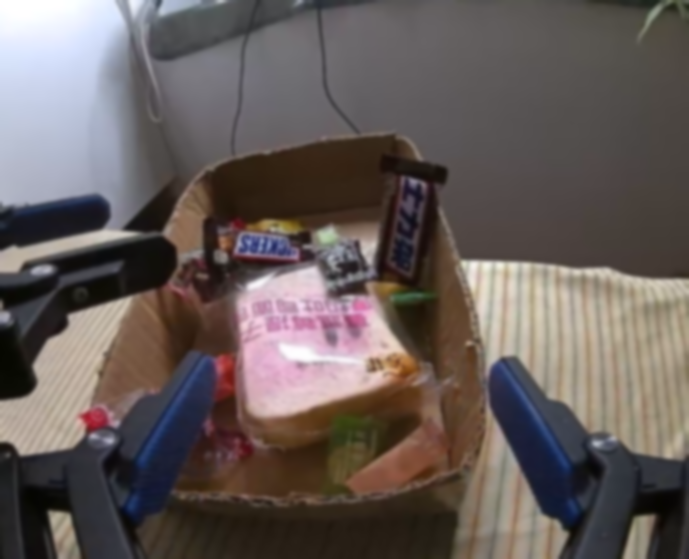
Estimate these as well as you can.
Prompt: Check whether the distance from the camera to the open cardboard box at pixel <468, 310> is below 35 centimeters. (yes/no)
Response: yes

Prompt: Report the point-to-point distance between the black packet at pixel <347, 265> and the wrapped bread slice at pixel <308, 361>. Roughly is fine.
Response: approx. 6 centimeters

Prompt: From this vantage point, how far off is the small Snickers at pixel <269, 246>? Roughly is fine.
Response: approx. 24 centimeters

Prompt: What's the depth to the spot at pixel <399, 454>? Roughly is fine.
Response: approx. 16 centimeters

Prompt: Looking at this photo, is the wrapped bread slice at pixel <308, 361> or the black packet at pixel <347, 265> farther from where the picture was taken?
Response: the black packet

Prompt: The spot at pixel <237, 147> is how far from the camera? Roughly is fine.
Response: approx. 62 centimeters

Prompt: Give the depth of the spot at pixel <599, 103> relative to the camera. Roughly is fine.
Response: approx. 39 centimeters

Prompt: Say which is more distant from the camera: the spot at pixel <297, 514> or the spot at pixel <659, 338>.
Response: the spot at pixel <659, 338>

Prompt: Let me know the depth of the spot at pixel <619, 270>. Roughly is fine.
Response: approx. 55 centimeters

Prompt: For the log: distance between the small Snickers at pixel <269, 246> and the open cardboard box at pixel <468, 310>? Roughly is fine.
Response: approx. 13 centimeters

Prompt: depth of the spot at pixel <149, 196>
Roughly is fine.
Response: approx. 68 centimeters

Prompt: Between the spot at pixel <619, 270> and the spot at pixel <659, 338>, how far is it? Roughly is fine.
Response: approx. 45 centimeters

